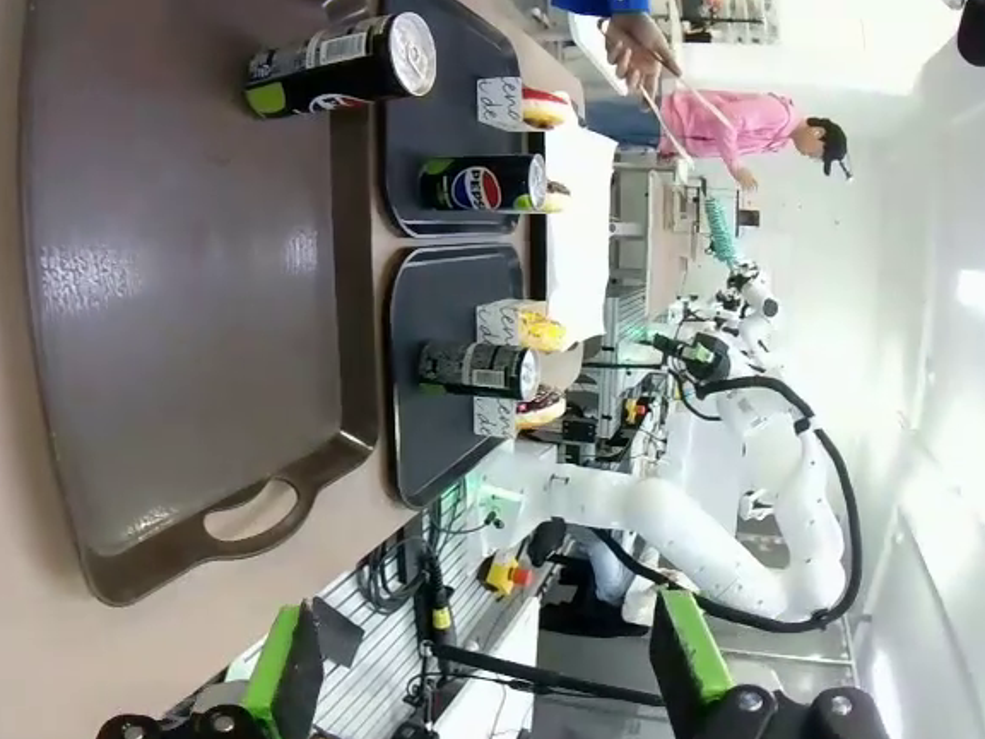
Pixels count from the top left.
Question: To slide the brown tray at (202, 303) toward the centre of the photo, which side of it should you push on, left or right?
Answer: left

Question: Suppose another picture is butted against this photo's left edge. Is the brown tray at (202, 303) nearer that shared border than the opposite edge?
Answer: yes

